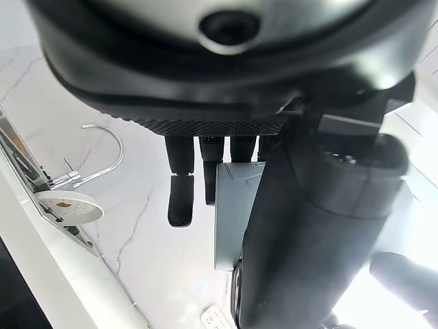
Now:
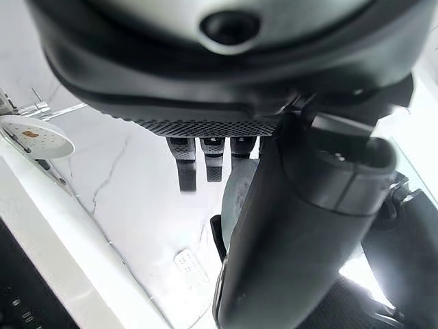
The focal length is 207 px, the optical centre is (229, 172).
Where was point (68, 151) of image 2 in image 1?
[97, 216]
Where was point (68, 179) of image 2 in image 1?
[95, 240]
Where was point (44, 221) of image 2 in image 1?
[79, 300]
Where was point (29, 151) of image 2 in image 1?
[62, 219]
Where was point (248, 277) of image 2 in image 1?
on the gripper
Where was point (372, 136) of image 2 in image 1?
on the gripper
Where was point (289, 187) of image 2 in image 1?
on the gripper
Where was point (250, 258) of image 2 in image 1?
on the gripper
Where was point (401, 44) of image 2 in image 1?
on the gripper
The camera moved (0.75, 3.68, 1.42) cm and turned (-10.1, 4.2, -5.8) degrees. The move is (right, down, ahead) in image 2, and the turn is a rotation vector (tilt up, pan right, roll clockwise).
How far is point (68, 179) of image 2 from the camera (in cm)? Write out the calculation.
Same point in image 1: (95, 240)
Lens distortion: small
Corrected for the turn = (95, 240) rotated by (10.1, -4.2, 5.8) degrees = (73, 189)
Disparity in y = 189 - 179 = 10 px
Pixels from centre = 189 - 172 = 17 px
Depth = (focal length · move down - pixels from centre · move ahead) / disparity = (207 · 3.68 - 17 · 1.42) / 10 = (761.76 - 24.14) / 10 = 737.62 / 10 = 73.8 cm
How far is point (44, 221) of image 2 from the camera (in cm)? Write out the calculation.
Same point in image 1: (79, 300)
Lens distortion: small
Corrected for the turn = (79, 300) rotated by (10.1, -4.2, 5.8) degrees = (58, 244)
Disparity in y = 244 - 221 = 23 px
Pixels from centre = 244 - 172 = 72 px
Depth = (focal length · move down - pixels from centre · move ahead) / disparity = (207 · 3.68 - 72 · 1.42) / 23 = (761.76 - 102.24) / 23 = 659.52 / 23 = 28.7 cm
